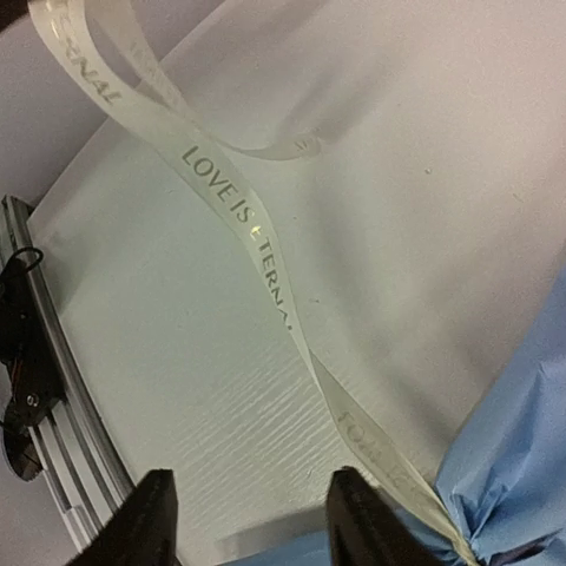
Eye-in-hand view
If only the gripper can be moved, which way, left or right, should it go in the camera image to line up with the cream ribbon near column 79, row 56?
Left
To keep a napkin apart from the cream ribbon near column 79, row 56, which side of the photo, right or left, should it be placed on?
Right
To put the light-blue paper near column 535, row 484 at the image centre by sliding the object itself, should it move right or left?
Left
